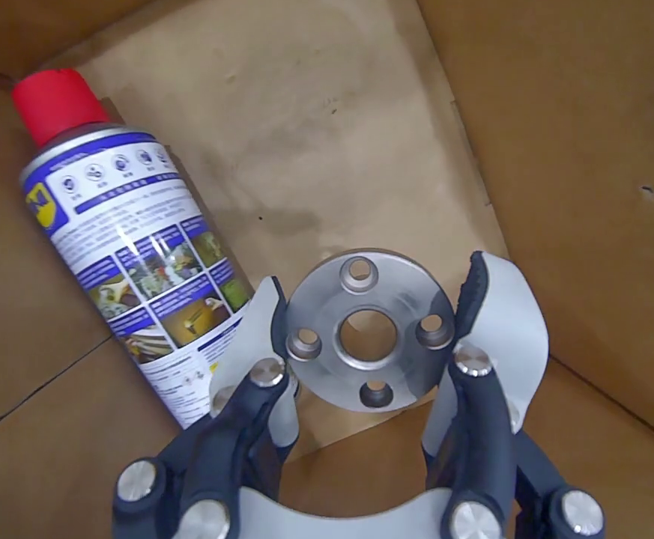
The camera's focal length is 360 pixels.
Need depth of the spray can located at x=126, y=238 from the camera. [meters] -> 0.155 m
Determine whether the surface at x=610, y=189 or the surface at x=569, y=423 is closer to the camera. -> the surface at x=610, y=189
Say which is nearer to the lens: the surface at x=109, y=519 or the surface at x=241, y=69. -> the surface at x=109, y=519
If you stretched a string from the spray can located at x=126, y=238 straight to the surface at x=233, y=162, how long would it be (meters)? -> 0.078 m
From the viewpoint of this shot, is the surface at x=233, y=162 under 0.5 m away? Yes or no? -> yes
Give me the range from the camera to the surface at x=71, y=330. [meters] -> 0.161 m
How far does the camera sit from the surface at x=213, y=287 (meters)? -> 0.171 m
